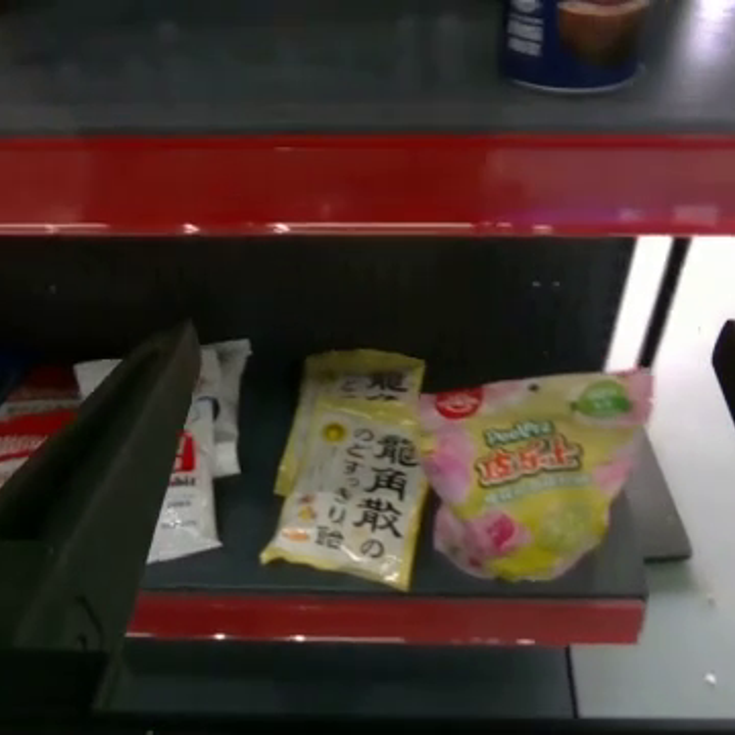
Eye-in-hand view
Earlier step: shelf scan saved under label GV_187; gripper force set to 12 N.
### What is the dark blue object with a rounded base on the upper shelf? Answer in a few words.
A can or canister

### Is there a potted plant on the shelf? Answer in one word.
No

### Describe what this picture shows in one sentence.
A dark store-style shelf with red edging holds several packaged snacks and candies, with dark gripper parts visible at the sides of the view.

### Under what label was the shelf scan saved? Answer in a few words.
GV_187

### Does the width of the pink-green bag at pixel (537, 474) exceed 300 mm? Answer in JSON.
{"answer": false}

